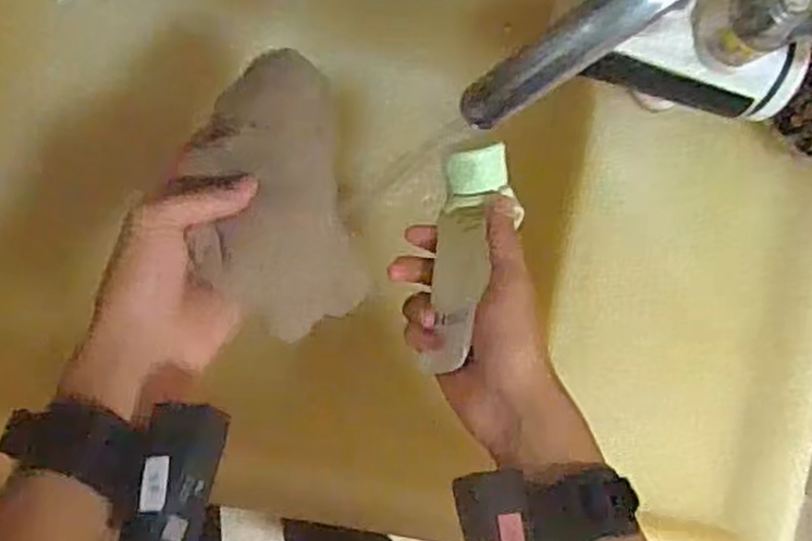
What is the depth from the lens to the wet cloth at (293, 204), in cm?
46.9
